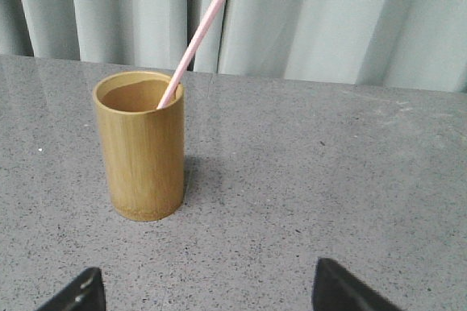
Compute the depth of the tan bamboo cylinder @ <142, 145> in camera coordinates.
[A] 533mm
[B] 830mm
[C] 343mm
[C] 343mm
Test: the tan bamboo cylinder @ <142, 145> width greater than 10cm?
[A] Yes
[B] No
[B] No
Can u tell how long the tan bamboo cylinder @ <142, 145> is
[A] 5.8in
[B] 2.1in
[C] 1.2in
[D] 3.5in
[A] 5.8in
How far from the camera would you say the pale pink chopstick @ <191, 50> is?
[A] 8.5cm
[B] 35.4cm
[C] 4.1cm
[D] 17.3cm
[B] 35.4cm
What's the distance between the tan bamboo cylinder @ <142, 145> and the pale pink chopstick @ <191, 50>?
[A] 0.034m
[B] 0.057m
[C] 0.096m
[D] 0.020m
[C] 0.096m
